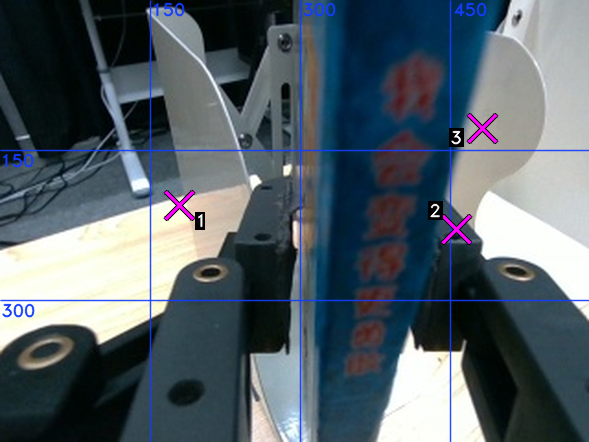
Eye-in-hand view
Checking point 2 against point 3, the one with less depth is point 2.
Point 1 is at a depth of 363 mm.
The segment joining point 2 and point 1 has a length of 312 mm.
